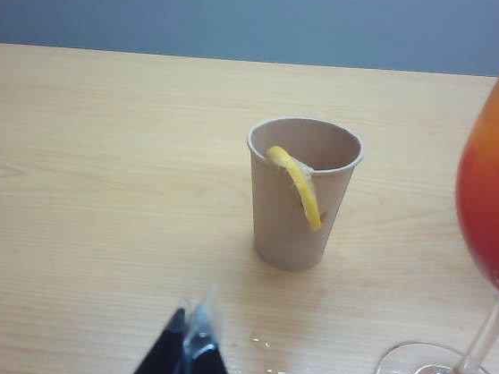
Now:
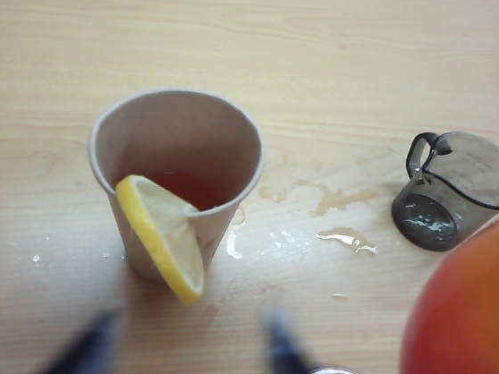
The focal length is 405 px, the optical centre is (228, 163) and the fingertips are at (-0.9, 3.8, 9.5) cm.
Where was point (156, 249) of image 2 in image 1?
[297, 177]
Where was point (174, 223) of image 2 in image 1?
[304, 173]
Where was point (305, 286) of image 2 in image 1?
[403, 286]
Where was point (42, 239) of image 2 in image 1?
[193, 231]
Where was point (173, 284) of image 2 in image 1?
[306, 201]
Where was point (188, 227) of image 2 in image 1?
[311, 179]
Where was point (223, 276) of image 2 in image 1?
[330, 271]
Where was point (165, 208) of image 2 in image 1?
[299, 164]
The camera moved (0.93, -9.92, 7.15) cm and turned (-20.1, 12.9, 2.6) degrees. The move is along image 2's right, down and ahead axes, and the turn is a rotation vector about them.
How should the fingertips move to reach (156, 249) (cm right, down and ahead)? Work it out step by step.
Match in image 1: (297, 177)
Lens distortion: small
With the camera's turn undone = (297, 177) rotated by (20.1, -12.9, -2.6) degrees = (203, 29)
Disparity in y = 29 − 249 = -220 px
Pixels from centre = 29 − 163 = -134 px
Depth = (focal length × move down − pixels from centre × move ahead) ÷ disparity = (405 × (-9.92) − (-134) × 7.15) ÷ (-220) = (-4017.6 − (-958.1)) ÷ (-220) = -3059.5 ÷ (-220) = 13.9 cm
Right of the camera = (x − centre x) × depth ÷ focal length = (156 − 228) × 13.9 ÷ 405 = -2.5 cm
Down from the camera = (y − centre y) × depth ÷ focal length = (249 − 163) × 13.9 ÷ 405 = 3.0 cm
Offset = (right, down, depth) − fingertips = (-2.5, 3.0, 13.9) − (-0.9, 3.8, 9.5) = (-1.6, -0.8, 4.4) cm
Would closing now pinch that exact spot? no
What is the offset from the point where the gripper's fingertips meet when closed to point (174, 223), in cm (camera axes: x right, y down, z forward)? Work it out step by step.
Match in image 1: (304, 173)
Lens distortion: small
With the camera's turn undone = (304, 173) rotated by (20.1, -12.9, -2.6) degrees = (210, 25)
Disparity in y = 25 − 223 = -198 px
Pixels from centre = 25 − 163 = -138 px
Depth = (focal length × move down − pixels from centre × move ahead) ÷ disparity = (405 × (-9.92) − (-138) × 7.15) ÷ (-198) = (-4017.6 − (-986.7)) ÷ (-198) = -3030.9 ÷ (-198) = 15.3 cm
Right of the camera = (x − centre x) × depth ÷ focal length = (174 − 228) × 15.3 ÷ 405 = -2.0 cm
Down from the camera = (y − centre y) × depth ÷ focal length = (223 − 163) × 15.3 ÷ 405 = 2.3 cm
Offset = (right, down, depth) − fingertips = (-2.0, 2.3, 15.3) − (-0.9, 3.8, 9.5) = (-1.1, -1.5, 5.8) cm
Would closing now pinch that exact spot? no
